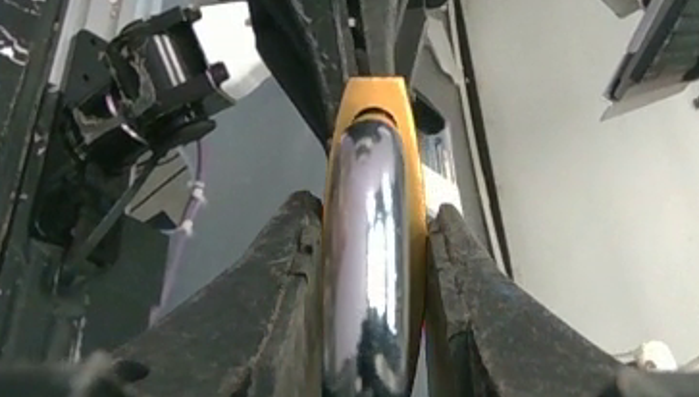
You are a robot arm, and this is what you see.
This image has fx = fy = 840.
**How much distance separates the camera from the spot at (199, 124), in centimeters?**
58.5 centimeters

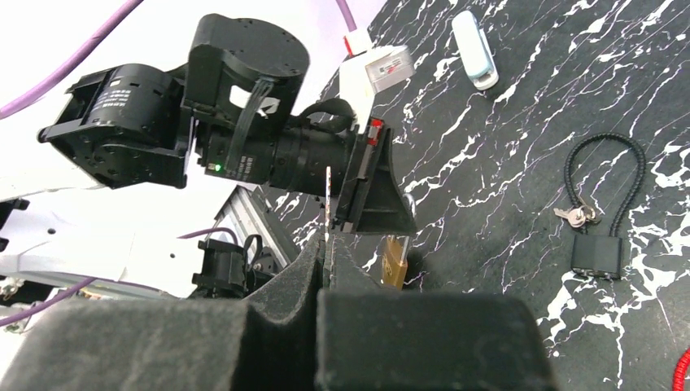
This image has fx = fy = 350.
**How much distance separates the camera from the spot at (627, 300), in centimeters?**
27.5 centimeters

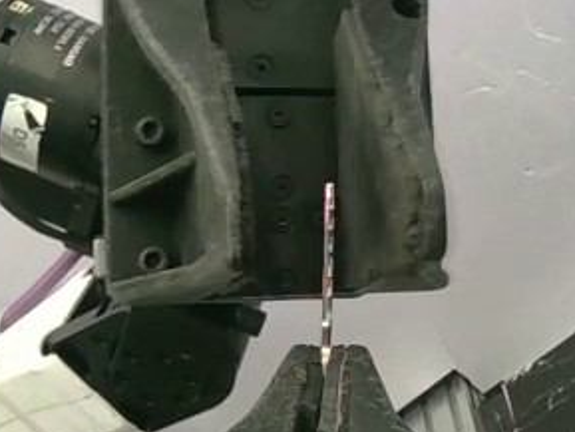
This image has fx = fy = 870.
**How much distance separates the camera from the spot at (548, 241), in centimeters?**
73.1 centimeters

